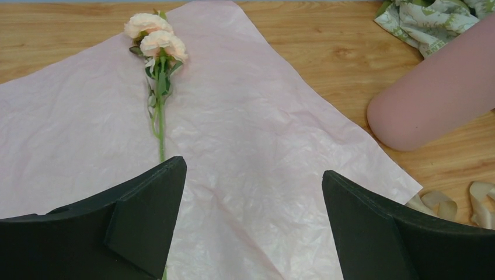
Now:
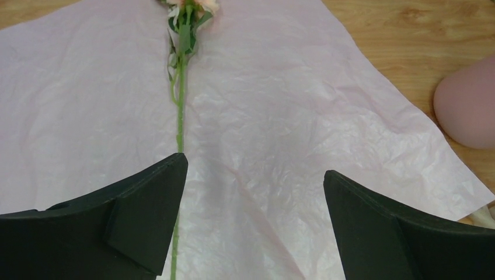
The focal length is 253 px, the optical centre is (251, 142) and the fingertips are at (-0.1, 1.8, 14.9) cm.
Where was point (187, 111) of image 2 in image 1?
[166, 142]
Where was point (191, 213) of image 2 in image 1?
[177, 230]
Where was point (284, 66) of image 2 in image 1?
[245, 99]
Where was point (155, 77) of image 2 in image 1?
[137, 117]
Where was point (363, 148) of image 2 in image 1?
[317, 159]
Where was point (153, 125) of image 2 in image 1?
[138, 157]
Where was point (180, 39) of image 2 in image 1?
[157, 84]
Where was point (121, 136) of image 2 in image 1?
[109, 168]
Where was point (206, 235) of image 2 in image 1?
[191, 248]
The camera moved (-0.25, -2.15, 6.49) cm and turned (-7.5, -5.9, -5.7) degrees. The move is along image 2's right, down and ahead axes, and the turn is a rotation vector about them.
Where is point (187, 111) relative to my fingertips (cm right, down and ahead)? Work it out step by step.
In image 1: (166, 142)
Lens distortion: small
Corrected for the turn = (166, 142) rotated by (7.5, 5.9, 5.7) degrees = (195, 102)
Disparity in y = 102 − 111 = -9 px, too small to triangulate
Depth ≈ 33.7 cm
Right of the camera = (x − centre x) × depth / focal length = (187 − 251) × 33.7 / 253 = -8.5 cm
Down from the camera = (y − centre y) × depth / focal length = (111 − 142) × 33.7 / 253 = -4.1 cm
Offset = (right, down, depth) − fingertips = (-8.5, -4.1, 33.7) − (-0.1, 1.8, 14.9) = (-8.4, -5.9, 18.8) cm
If I closed now, would that point be between the fingertips? no
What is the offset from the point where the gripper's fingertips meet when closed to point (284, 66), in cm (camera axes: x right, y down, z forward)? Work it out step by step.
In image 1: (245, 99)
Lens distortion: small
Corrected for the turn = (245, 99) rotated by (7.5, 5.9, 5.7) degrees = (277, 65)
Disparity in x = 277 − 284 = -7 px, too small to triangulate
Depth ≈ 36.9 cm
Right of the camera = (x − centre x) × depth / focal length = (284 − 251) × 36.9 / 253 = 4.8 cm
Down from the camera = (y − centre y) × depth / focal length = (66 − 142) × 36.9 / 253 = -11.1 cm
Offset = (right, down, depth) − fingertips = (4.8, -11.1, 36.9) − (-0.1, 1.8, 14.9) = (4.9, -12.9, 22.0) cm
If I closed now, would that point be between the fingertips? no
